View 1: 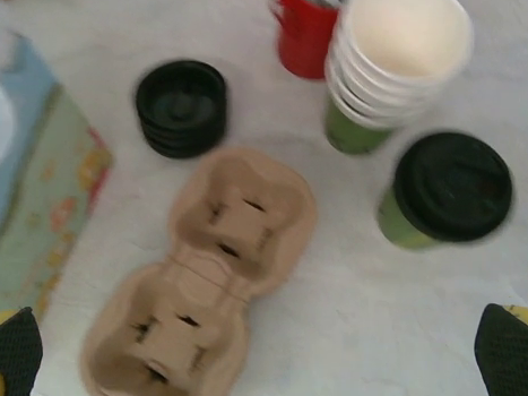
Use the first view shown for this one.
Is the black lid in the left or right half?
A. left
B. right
B.
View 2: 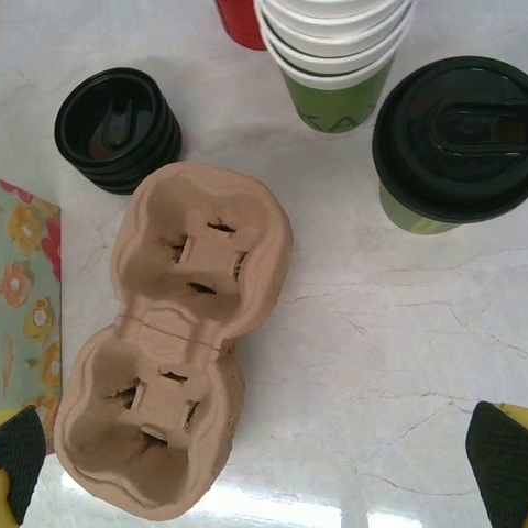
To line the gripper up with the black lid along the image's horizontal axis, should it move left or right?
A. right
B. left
A.
